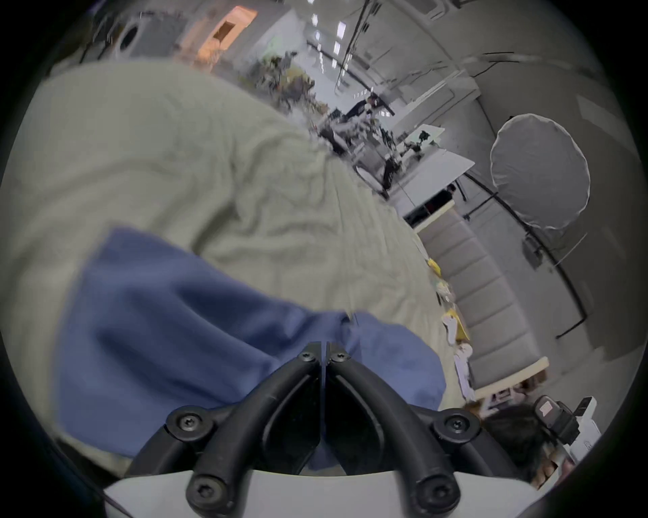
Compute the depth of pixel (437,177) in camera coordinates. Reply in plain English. Pixel (437,177) is at a depth of 2626 mm.
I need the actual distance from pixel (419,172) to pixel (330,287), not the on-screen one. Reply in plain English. The estimated distance from pixel (330,287) to pixel (419,172) is 3840 mm.
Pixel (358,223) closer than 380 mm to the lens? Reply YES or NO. NO
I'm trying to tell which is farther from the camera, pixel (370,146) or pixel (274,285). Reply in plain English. Between pixel (370,146) and pixel (274,285), the object deeper in the scene is pixel (370,146).
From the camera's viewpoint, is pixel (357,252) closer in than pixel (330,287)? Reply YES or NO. NO
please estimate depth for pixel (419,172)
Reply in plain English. Looking through the camera, pixel (419,172) is about 3160 mm away.
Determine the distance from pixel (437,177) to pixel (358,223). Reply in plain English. Straight-line distance, pixel (437,177) to pixel (358,223): 3054 mm.
